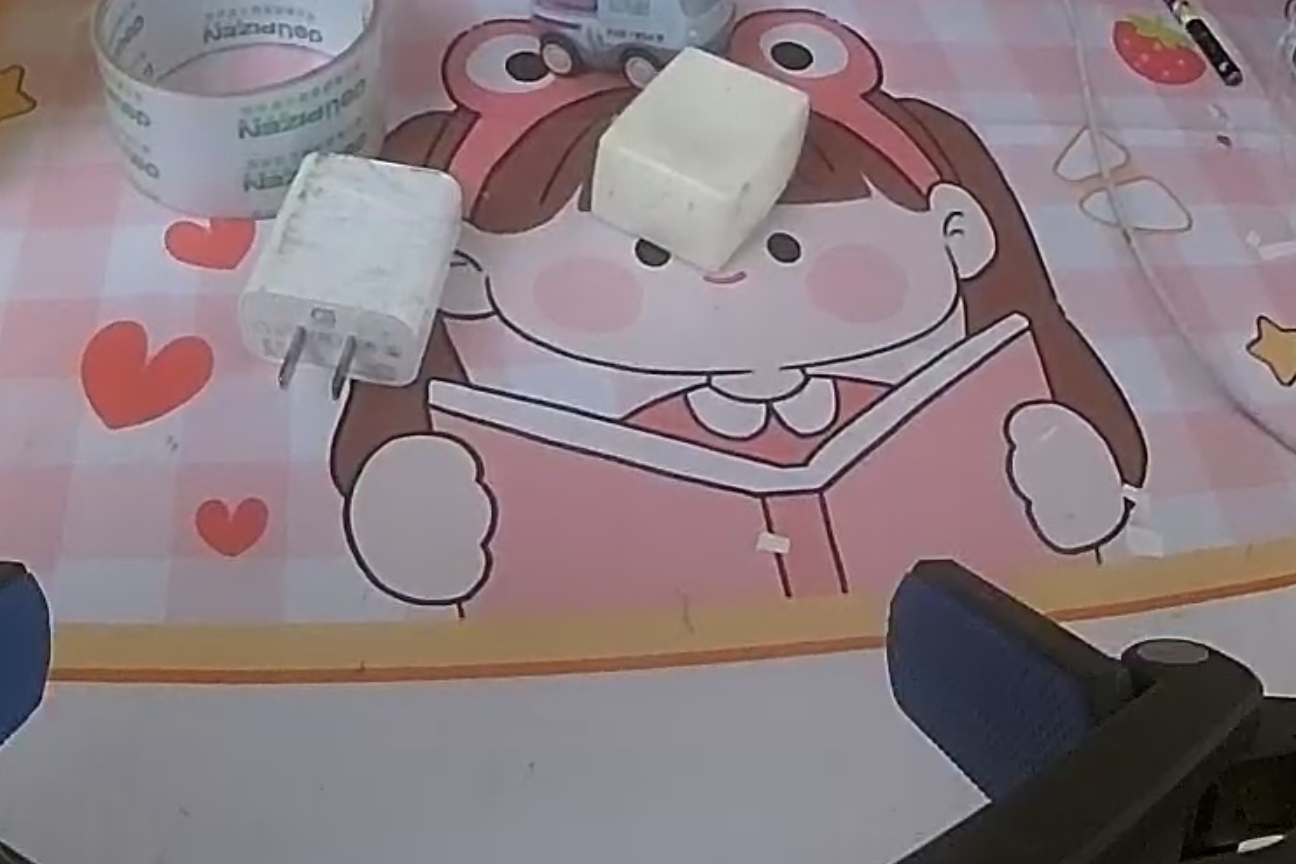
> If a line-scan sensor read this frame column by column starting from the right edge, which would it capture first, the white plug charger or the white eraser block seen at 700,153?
the white eraser block
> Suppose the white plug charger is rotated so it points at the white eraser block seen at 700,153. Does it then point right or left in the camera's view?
right
